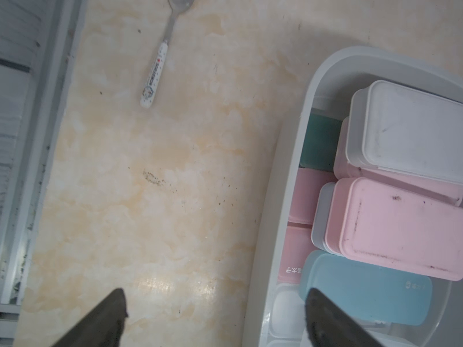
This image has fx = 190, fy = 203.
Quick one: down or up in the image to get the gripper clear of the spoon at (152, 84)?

down

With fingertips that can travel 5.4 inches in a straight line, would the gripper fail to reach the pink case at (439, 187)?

yes

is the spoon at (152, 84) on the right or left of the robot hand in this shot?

left

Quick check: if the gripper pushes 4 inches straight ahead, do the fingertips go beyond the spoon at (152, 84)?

no

